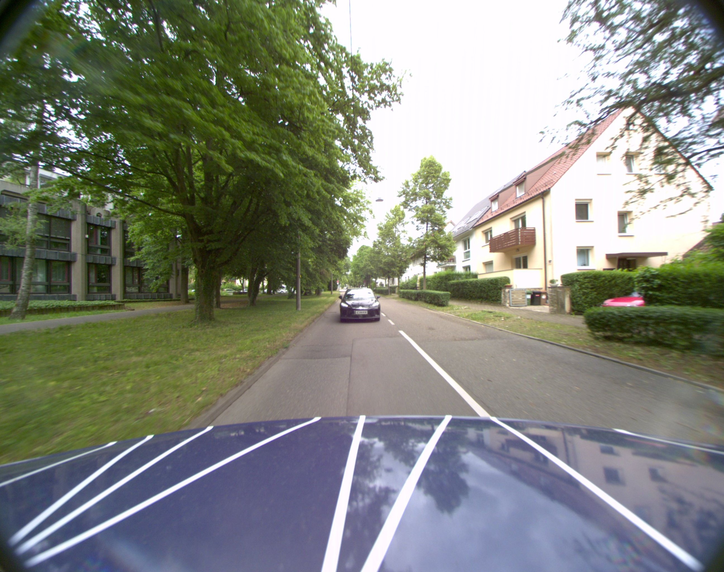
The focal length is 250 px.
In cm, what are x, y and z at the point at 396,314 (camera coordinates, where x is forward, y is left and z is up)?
(1448, -189, -145)

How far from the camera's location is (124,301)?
2073 centimetres

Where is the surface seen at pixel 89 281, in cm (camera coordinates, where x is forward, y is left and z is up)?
(2026, 2182, 58)

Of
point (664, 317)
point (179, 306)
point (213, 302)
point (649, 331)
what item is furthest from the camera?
point (179, 306)

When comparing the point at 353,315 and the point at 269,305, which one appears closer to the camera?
the point at 353,315

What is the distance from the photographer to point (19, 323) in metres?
11.3

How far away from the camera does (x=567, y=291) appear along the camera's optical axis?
11172mm

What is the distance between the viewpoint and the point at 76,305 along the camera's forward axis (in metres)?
16.2

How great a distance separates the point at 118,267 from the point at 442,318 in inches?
1059

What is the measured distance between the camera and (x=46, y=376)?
5.01 metres

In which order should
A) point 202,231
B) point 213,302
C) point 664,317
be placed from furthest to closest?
point 213,302 > point 202,231 > point 664,317

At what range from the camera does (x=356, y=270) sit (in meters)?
64.2

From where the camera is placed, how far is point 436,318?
12.4 metres

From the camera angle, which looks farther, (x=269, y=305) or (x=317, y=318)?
(x=269, y=305)

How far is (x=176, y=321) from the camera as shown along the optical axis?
1275 centimetres

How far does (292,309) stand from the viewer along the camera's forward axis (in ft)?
60.0

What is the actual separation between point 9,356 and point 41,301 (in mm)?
17210

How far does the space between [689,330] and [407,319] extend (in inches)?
334

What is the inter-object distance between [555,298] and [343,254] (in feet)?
53.3

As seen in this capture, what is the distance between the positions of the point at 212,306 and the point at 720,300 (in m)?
16.1

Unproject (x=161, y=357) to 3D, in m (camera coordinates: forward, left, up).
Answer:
(6.04, 4.79, -1.63)

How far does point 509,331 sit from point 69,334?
15689 millimetres

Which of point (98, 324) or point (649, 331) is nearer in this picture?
point (649, 331)
